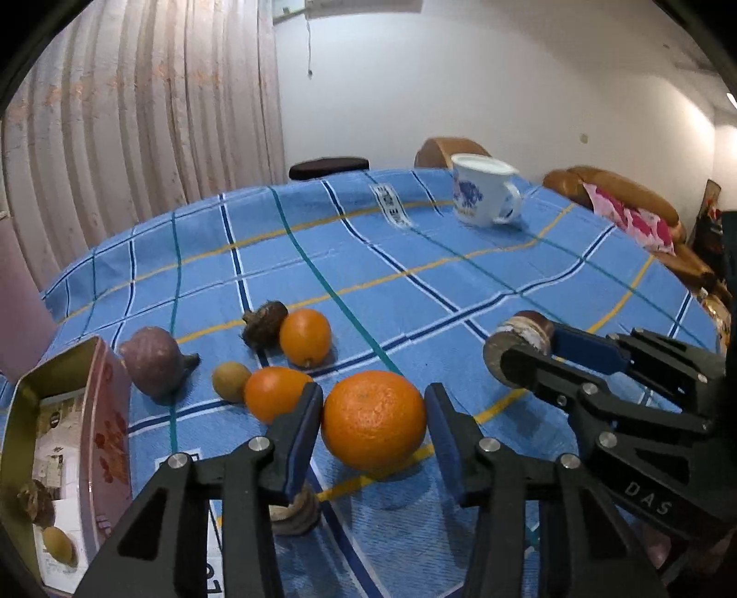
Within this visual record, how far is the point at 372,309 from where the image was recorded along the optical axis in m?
0.237

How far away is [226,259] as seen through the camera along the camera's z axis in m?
0.316

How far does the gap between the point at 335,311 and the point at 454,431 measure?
166 mm

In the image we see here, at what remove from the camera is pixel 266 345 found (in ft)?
0.639

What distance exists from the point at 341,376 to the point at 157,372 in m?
0.127

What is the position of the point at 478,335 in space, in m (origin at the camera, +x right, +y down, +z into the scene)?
(0.083, 0.014, 0.208)

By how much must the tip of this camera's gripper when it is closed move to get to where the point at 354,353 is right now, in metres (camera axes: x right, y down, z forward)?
(-0.011, -0.009, 0.070)

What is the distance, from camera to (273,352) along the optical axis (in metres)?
0.201

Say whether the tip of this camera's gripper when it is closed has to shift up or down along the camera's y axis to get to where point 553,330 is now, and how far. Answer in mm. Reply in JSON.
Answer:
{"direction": "up", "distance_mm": 28}

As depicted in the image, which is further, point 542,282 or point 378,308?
point 542,282

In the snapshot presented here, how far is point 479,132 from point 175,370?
107.16 inches

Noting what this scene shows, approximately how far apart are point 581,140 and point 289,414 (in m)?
3.265

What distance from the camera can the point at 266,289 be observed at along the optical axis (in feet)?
0.869

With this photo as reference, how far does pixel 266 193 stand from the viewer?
0.357 meters

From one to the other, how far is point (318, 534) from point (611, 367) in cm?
17.0

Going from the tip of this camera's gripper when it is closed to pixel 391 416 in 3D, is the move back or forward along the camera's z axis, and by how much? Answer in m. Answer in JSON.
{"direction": "back", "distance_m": 0.021}

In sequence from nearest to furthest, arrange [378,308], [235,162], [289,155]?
[378,308]
[235,162]
[289,155]

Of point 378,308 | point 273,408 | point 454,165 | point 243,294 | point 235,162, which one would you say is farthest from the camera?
point 235,162

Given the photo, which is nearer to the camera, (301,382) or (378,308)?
(301,382)

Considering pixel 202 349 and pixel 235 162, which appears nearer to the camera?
pixel 202 349

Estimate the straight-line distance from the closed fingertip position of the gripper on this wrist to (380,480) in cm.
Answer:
4.9

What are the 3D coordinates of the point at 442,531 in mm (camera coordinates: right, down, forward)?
(34, 102, 103)

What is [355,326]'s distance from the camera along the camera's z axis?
8.70 inches

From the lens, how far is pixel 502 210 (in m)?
0.371

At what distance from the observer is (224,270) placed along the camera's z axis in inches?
11.73

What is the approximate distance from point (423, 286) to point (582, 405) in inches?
7.57

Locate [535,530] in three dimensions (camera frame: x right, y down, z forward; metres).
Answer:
(0.083, 0.108, 0.094)
